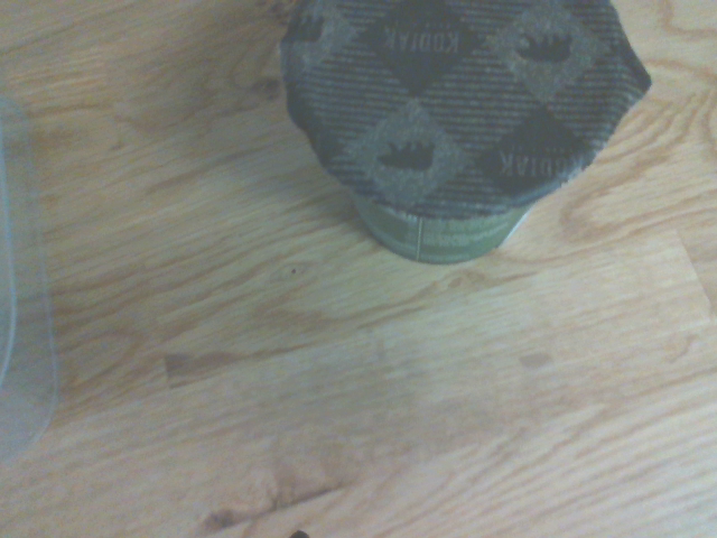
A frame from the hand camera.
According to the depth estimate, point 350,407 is 25 cm from the camera.
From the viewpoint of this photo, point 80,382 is 25 cm away.
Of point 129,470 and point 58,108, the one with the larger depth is point 58,108.
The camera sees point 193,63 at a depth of 29 cm.
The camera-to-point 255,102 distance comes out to 29 cm.
